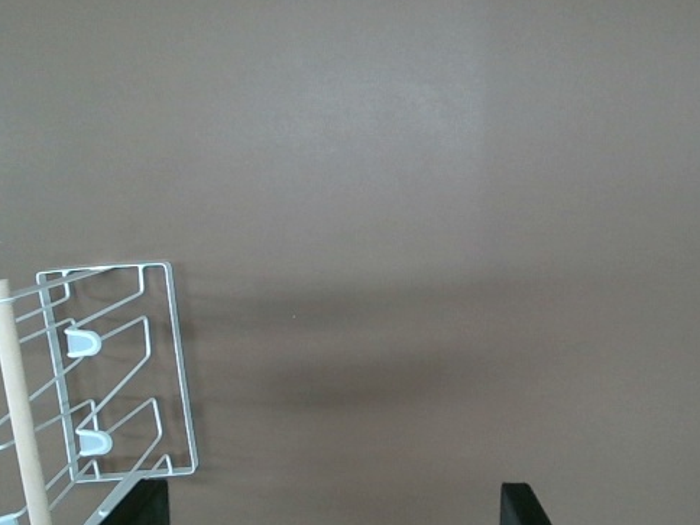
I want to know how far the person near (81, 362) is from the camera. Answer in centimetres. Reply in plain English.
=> I don't see a person.
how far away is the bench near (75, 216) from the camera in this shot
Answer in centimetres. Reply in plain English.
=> The camera can't see the bench from here.
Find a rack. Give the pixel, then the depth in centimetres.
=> (123, 375), 58.9 cm
